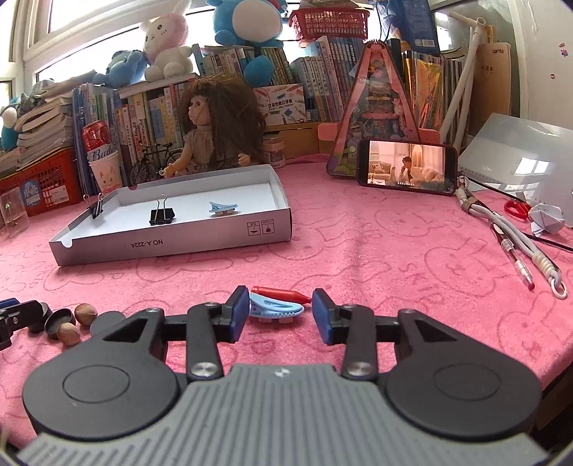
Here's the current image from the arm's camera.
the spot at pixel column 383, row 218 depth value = 12.2 in
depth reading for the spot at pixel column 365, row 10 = 20.5 in
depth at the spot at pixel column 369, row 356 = 2.4 in
